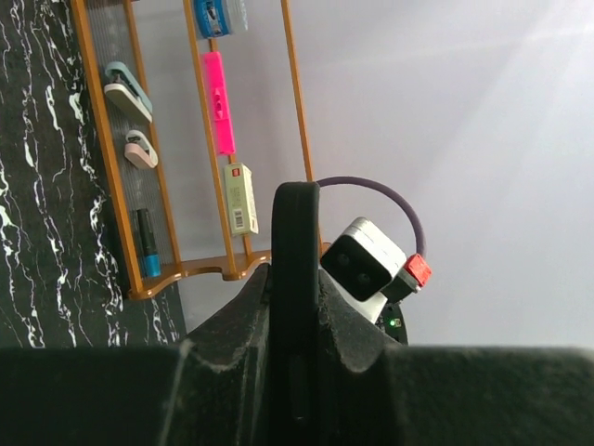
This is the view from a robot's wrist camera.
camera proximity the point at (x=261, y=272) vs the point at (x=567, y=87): The point at (x=261, y=272)
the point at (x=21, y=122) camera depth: 424 millimetres
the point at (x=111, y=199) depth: 557 millimetres
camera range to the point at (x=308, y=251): 104 millimetres
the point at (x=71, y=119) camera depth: 513 millimetres
